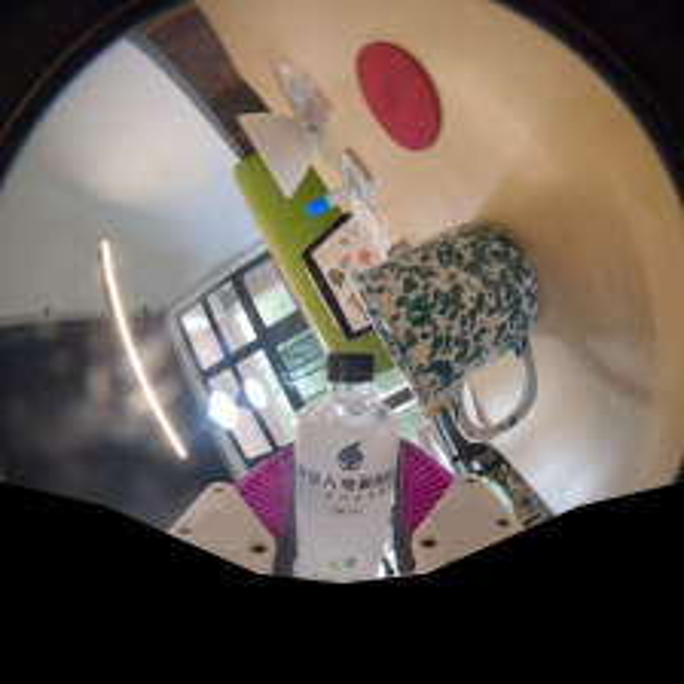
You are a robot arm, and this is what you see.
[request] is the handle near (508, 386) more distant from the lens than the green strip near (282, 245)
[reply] no
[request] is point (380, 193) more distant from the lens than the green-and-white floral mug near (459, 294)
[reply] yes
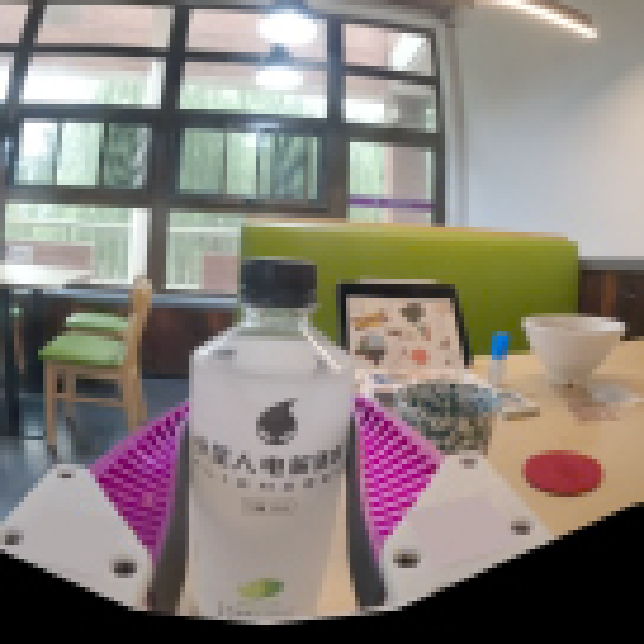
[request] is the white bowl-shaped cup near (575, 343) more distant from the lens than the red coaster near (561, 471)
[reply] yes
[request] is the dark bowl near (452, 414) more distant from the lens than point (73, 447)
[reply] no
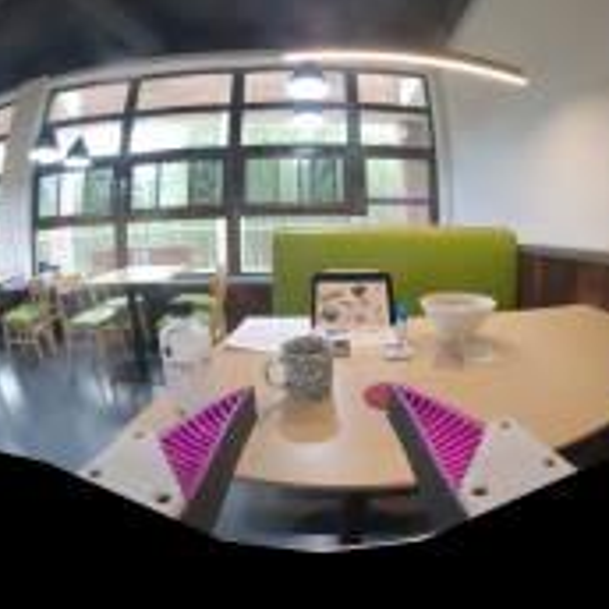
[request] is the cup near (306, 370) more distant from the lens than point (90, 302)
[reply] no
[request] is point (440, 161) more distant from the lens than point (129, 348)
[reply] yes
